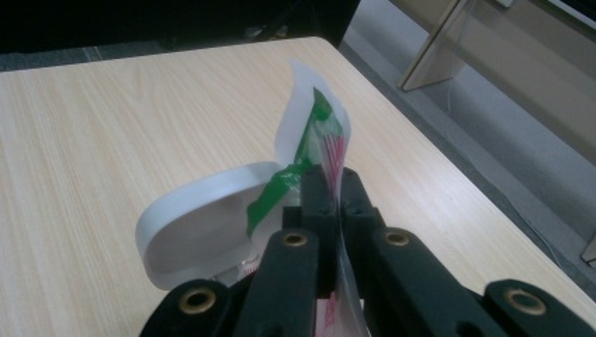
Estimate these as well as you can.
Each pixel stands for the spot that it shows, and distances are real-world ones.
How far do you reckon point (110,114) is from point (569,270)? Tell me briefly.
Answer: ~1.72 m
Point (229,121) and point (569,270): how much farther off is the second one? Tell me briefly.
Answer: That's about 0.90 m.
What is the distance between the camera and point (484,63)? Tell me briefly.
Answer: It's roughly 1.40 m from the lens.
Tell me the distance from the camera to point (44,30). Tell me briefly.
Answer: 0.78 m or so.
What's the range from the camera to point (525,97)? Tell me briefly.
Answer: 1.31 m or so.
